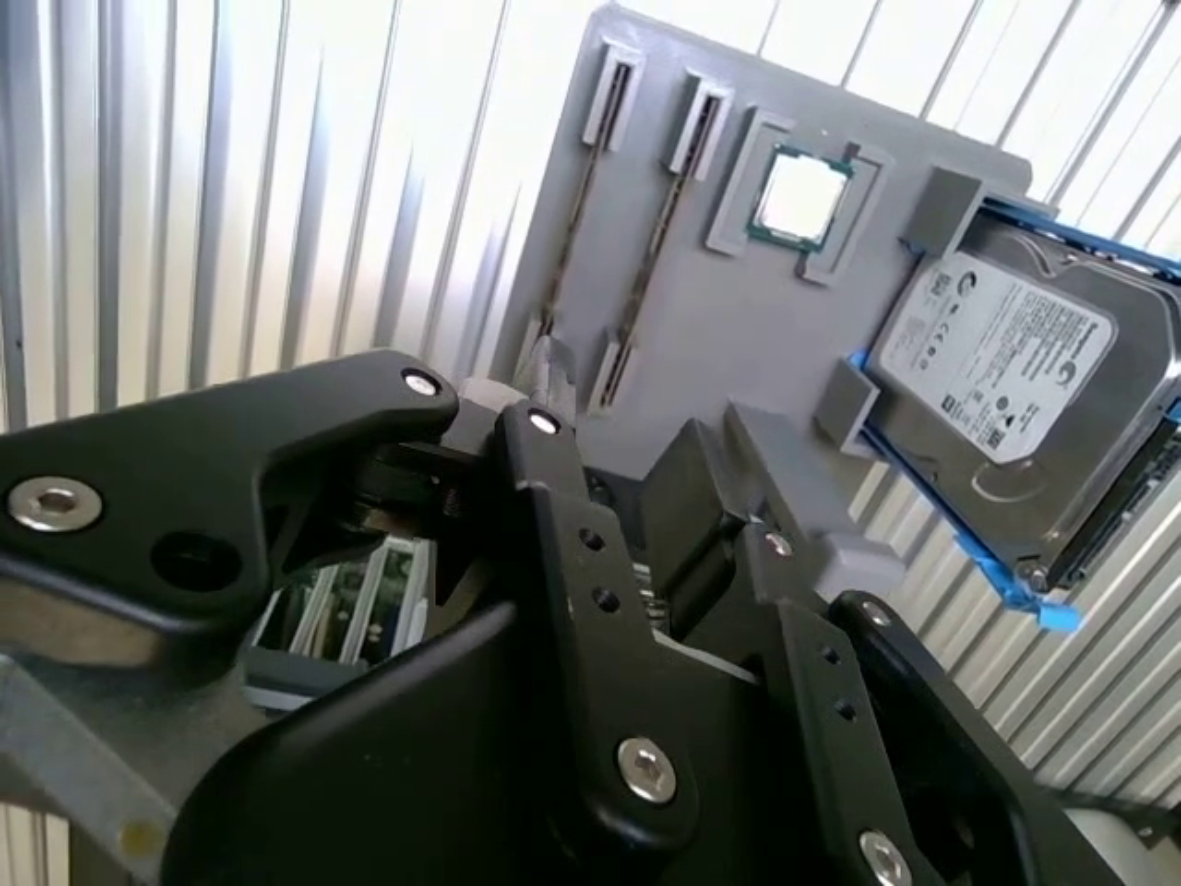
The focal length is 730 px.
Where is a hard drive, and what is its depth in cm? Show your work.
Pixel: (1023, 364)
Opposite edges: (938, 498), (1128, 264)
Size in the image = sqrt((1128 - 938)^2 + (498 - 264)^2) = 301 px
Physical size: about 10.1 cm
Depth = focal length * physical size / size in the image = 730 * 10.1 / 301 = 24.5 cm
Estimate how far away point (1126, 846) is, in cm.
51.1
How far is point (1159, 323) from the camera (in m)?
0.212
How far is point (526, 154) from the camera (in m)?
0.304
